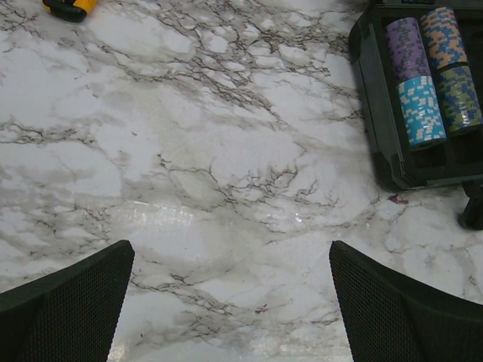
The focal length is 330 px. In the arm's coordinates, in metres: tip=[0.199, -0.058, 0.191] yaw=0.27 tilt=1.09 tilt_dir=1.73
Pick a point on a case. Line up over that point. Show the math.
Case: pixel (474, 159)
Where the gripper would land: (198, 262)
Offset right in the image ≈ 0.298 m
Offset up in the image ≈ 0.113 m
Image right, in the arm's axes = (cos(yaw), sin(yaw)) = (cos(0.27), sin(0.27)) = (0.964, 0.267)
Image up, in the arm's axes = (-sin(yaw), cos(yaw)) = (-0.267, 0.964)
Move = offset right × image right + offset up × image up = 0.298 × (0.964, 0.267) + 0.113 × (-0.267, 0.964) = (0.257, 0.188) m
New position = tip + move = (0.199, -0.058) + (0.257, 0.188) = (0.456, 0.130) m
Length of the move = √(0.257² + 0.188²) = 0.318 m
Lined up already (within 0.02 m)? 0.318 ≥ 0.02, so no
